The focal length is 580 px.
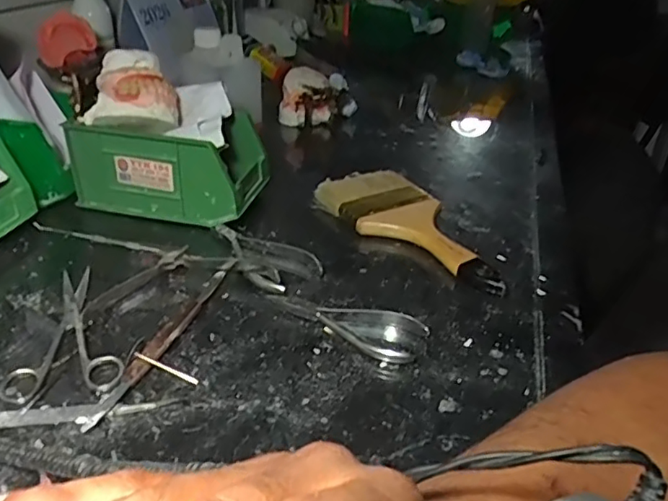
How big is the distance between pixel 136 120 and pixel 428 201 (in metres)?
0.293

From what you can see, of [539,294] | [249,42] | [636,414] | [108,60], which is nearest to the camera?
[636,414]

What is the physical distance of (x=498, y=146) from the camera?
0.784m

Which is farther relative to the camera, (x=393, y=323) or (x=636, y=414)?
(x=393, y=323)

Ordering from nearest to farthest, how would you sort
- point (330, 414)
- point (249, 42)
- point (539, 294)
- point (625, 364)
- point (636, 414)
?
point (636, 414)
point (625, 364)
point (330, 414)
point (539, 294)
point (249, 42)

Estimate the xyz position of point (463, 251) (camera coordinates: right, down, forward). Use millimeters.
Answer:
(113, 1, 504)

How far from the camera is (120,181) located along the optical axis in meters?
0.556

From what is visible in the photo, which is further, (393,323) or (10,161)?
(10,161)

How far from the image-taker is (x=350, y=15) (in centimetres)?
141.3

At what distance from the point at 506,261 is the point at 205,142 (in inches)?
11.52

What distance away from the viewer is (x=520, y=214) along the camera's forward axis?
611mm

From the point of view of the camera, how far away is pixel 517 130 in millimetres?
835

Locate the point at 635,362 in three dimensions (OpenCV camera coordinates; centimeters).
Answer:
(16.2, 6.0, 31.1)

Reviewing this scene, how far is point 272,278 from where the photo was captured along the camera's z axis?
0.463 meters

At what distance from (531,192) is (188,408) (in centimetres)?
46.8

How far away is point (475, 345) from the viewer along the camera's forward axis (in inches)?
16.53

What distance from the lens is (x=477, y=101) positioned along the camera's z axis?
4.437ft

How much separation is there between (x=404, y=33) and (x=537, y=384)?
1123mm

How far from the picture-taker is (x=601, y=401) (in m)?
0.284

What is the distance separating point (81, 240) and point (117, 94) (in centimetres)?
13.5

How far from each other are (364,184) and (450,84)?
823mm

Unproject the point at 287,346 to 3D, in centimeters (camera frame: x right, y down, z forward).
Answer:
(-3.3, 6.9, 41.1)

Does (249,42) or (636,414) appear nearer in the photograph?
(636,414)
